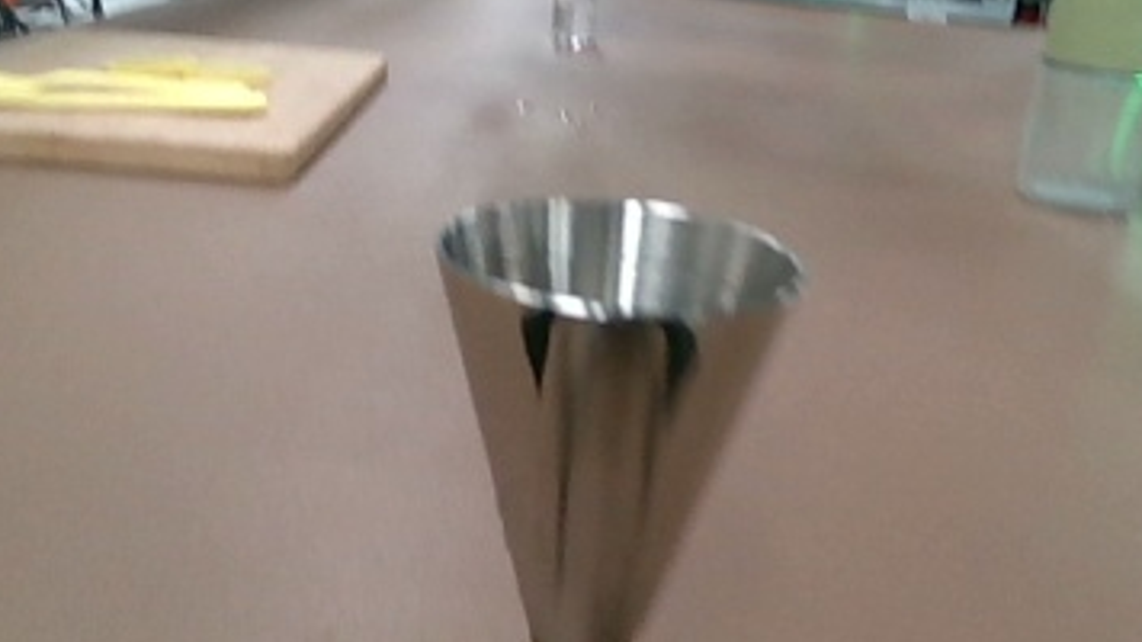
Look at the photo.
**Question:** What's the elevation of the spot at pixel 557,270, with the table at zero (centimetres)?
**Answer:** Its height is 10.7 centimetres.

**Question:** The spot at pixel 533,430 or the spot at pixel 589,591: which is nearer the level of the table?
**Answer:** The spot at pixel 589,591 is lower.

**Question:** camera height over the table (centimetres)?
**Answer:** It's 16.3 centimetres up.

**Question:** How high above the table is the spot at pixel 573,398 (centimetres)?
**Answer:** Its height is 10.1 centimetres.

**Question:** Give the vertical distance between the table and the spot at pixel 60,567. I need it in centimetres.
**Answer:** Its height is 0.0 centimetres.

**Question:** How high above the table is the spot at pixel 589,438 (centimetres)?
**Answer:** Its height is 9.6 centimetres.

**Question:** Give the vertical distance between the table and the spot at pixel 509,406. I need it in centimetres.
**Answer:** It's 9.7 centimetres up.

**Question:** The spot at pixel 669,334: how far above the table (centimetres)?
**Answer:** It's 11.1 centimetres up.

